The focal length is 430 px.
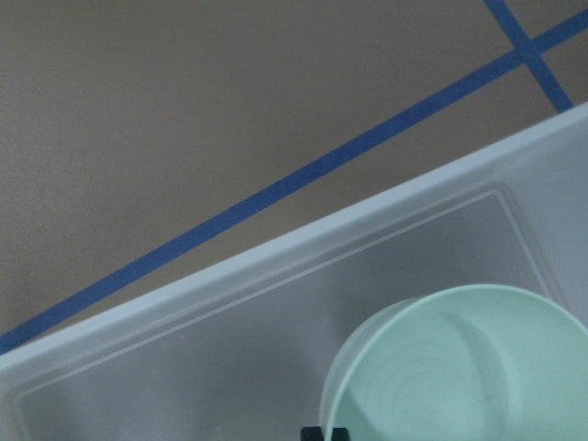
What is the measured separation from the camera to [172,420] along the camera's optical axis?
0.23 metres

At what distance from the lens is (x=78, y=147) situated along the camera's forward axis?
244mm

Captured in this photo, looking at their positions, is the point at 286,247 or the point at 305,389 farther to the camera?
the point at 305,389

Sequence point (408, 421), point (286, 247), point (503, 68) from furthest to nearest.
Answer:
point (503, 68)
point (408, 421)
point (286, 247)

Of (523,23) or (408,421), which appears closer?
(408,421)

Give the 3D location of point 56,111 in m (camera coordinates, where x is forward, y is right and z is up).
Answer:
(0.247, -0.138, 0.064)

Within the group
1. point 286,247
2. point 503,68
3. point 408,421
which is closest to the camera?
point 286,247

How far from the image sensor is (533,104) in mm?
237

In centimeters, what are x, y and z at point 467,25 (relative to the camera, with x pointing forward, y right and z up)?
(24.3, 9.8, 11.3)

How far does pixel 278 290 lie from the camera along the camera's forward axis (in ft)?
0.76

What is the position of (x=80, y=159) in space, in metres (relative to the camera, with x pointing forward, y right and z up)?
(0.243, -0.122, 0.036)

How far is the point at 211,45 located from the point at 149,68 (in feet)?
0.13

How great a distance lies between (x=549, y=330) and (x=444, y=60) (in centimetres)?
15.2

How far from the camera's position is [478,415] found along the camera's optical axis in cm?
21.8

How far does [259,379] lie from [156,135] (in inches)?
5.77

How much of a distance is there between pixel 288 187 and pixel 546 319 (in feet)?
0.46

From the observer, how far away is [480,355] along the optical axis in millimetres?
218

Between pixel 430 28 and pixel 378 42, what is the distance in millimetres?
30

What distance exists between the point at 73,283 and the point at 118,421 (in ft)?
0.26

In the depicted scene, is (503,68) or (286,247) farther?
(503,68)

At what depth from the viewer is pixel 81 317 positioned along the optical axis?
0.770 ft

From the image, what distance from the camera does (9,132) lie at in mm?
247

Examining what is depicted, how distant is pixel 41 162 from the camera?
24.4cm
